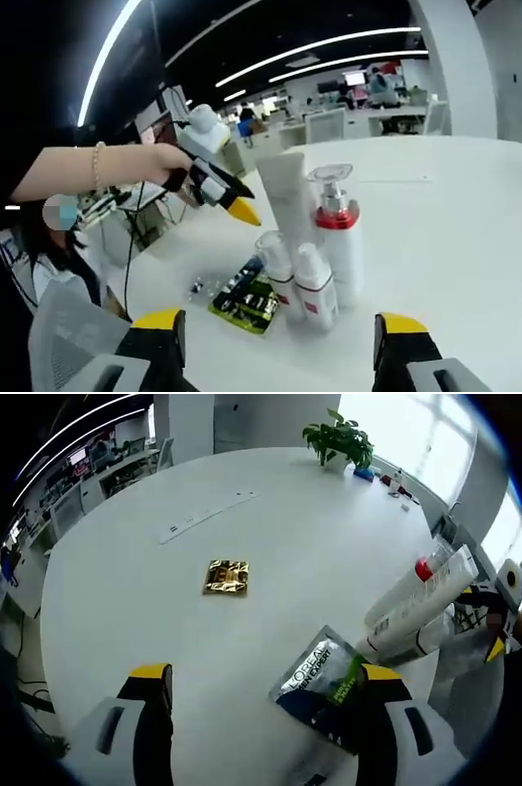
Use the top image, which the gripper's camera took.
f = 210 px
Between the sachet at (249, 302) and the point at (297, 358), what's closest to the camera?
point at (297, 358)
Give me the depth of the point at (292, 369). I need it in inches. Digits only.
6.6
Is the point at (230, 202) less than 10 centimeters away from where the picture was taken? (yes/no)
no
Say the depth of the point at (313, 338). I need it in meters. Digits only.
0.195
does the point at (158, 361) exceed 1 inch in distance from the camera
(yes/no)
yes
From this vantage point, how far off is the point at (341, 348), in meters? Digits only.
0.172
